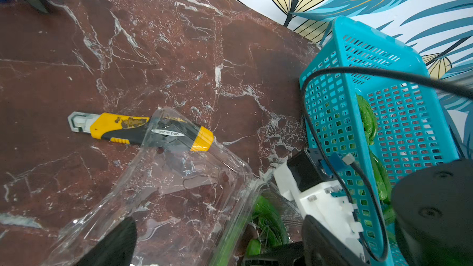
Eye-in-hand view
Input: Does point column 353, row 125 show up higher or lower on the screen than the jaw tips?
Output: higher
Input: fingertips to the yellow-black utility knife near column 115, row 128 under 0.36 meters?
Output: yes
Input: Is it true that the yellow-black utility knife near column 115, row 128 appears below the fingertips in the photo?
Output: no
